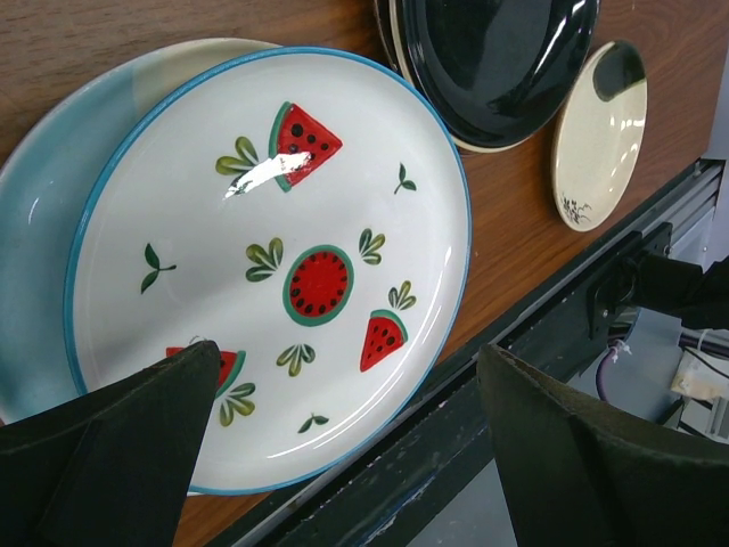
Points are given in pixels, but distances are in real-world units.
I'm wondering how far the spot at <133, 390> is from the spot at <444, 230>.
8 inches
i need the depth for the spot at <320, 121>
7 inches
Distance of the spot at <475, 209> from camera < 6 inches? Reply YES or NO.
NO
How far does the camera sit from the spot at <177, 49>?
6 inches
